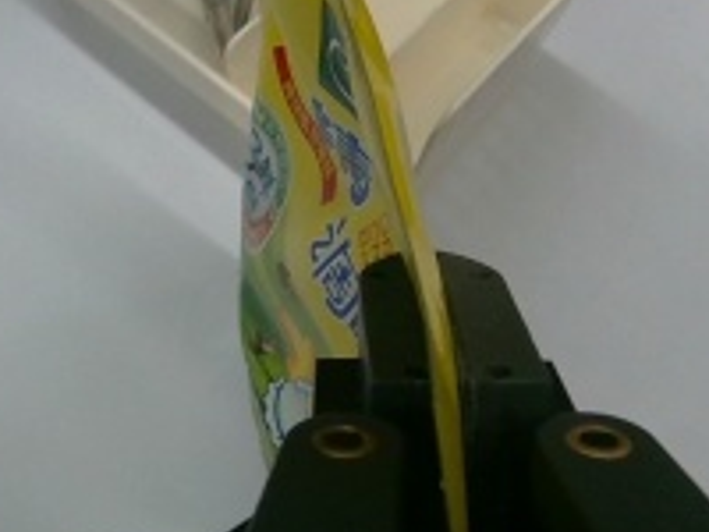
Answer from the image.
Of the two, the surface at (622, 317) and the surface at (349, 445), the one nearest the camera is the surface at (349, 445).
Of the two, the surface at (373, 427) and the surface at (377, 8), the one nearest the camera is the surface at (373, 427).
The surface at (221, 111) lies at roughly 33 cm from the camera.
